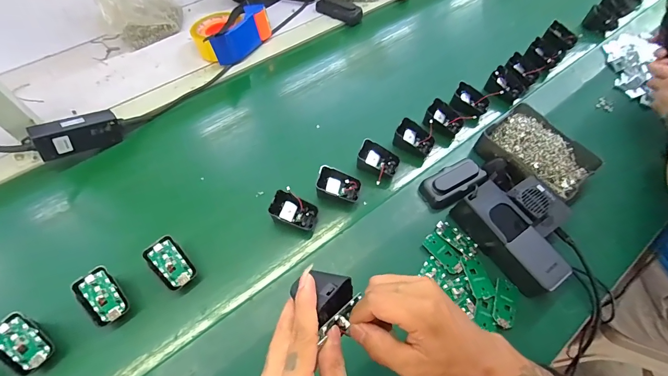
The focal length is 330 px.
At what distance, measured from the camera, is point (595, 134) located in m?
0.670

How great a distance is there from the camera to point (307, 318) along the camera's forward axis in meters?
0.236

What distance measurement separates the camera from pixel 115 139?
22.69 inches

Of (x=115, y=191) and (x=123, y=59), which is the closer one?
(x=115, y=191)

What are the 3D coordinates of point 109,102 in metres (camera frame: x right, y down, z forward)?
(-0.426, -0.162, 0.626)

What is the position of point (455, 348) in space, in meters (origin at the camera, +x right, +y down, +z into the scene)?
(0.090, 0.119, 0.245)

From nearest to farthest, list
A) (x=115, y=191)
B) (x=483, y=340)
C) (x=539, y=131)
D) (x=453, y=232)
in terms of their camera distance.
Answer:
(x=483, y=340) < (x=453, y=232) < (x=539, y=131) < (x=115, y=191)

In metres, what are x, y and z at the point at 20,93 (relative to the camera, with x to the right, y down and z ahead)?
(-0.614, -0.185, 0.645)

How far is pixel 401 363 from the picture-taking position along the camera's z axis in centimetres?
25.3

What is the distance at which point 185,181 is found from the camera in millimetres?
677

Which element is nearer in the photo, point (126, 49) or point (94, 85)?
point (94, 85)

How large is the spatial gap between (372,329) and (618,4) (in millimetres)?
1023

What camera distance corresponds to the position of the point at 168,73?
674mm

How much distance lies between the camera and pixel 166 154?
2.161 ft

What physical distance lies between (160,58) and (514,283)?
788 millimetres

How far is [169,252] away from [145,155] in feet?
0.929

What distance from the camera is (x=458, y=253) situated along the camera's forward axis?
0.475 metres

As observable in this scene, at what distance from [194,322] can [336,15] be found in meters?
0.686

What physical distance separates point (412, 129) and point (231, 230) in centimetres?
42.3

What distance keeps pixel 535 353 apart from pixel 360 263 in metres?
0.247

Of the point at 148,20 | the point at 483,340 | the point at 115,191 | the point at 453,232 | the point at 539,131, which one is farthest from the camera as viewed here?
the point at 148,20

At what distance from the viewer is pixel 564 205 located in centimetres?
48.0

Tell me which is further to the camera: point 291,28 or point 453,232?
point 291,28
